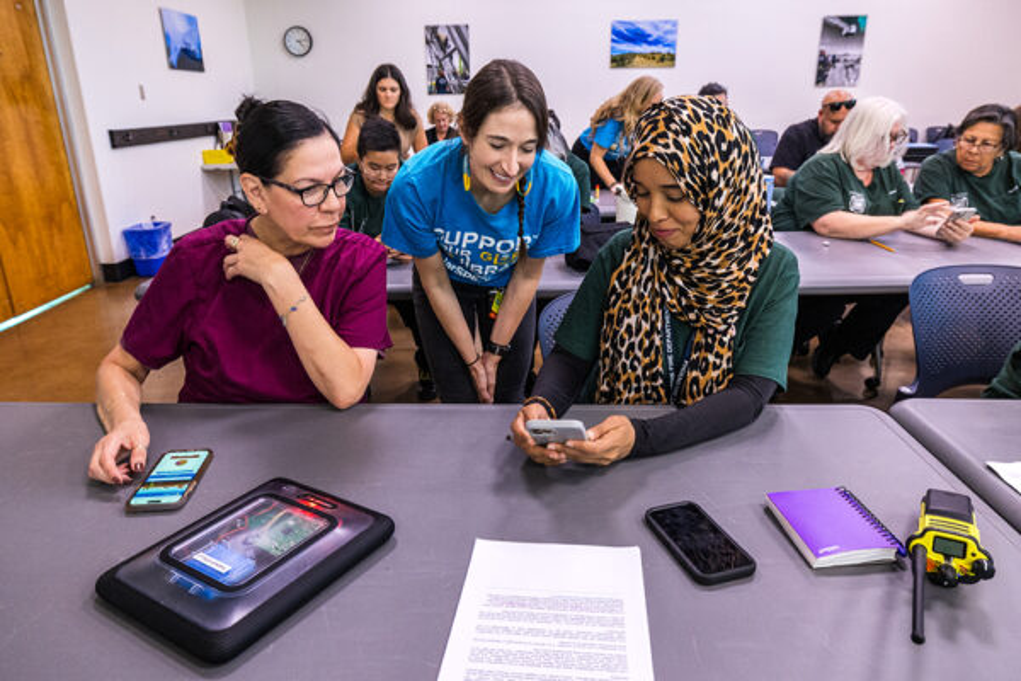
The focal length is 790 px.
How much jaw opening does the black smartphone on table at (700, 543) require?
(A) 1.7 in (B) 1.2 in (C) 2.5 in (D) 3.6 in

C

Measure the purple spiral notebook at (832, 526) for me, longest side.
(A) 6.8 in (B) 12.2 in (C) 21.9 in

A

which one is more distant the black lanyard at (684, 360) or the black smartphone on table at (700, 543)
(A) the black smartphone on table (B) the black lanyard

B

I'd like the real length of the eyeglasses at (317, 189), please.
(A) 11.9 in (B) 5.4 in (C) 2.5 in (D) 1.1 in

B

